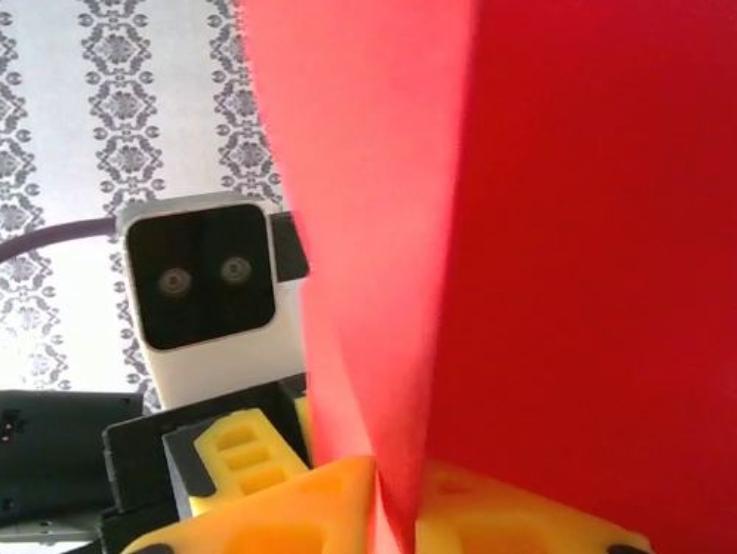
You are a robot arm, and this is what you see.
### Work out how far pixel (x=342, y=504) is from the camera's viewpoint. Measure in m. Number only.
0.074

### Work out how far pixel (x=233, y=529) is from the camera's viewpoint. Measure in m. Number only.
0.070

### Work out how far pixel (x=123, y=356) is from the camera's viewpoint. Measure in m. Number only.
0.693

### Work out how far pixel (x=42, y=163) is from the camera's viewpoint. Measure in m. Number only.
0.626

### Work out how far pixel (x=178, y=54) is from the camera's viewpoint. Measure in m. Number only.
0.621

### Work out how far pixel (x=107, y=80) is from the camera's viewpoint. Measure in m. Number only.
0.616

